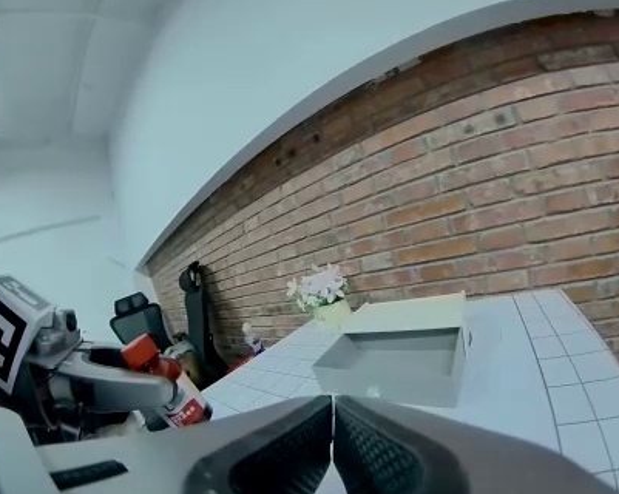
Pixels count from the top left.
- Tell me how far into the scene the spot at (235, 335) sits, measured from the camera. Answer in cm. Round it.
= 140
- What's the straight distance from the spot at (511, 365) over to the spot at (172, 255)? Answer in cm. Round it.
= 216
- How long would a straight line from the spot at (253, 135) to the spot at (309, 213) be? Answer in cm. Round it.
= 34
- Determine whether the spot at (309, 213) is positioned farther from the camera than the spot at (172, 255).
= No
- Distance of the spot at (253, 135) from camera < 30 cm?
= No
